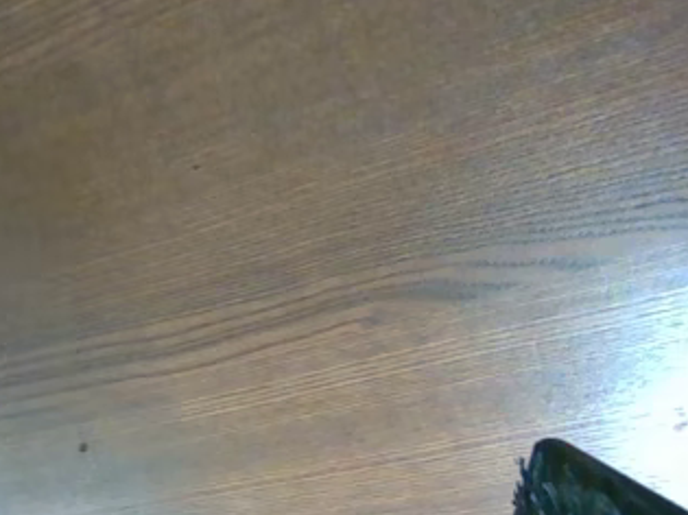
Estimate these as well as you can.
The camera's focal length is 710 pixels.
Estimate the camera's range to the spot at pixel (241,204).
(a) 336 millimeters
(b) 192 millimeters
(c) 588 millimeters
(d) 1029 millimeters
a
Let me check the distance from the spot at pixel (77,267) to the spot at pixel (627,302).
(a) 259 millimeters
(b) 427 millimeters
a
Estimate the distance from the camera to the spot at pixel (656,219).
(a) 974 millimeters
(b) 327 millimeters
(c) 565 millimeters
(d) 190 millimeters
b
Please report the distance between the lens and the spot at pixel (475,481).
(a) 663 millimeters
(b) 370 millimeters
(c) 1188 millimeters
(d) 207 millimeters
b
